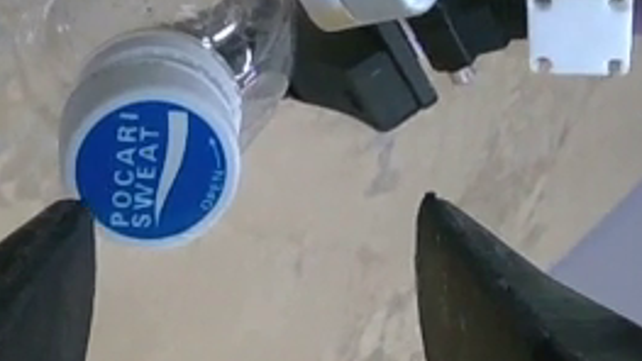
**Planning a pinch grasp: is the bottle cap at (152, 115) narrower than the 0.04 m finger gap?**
Yes

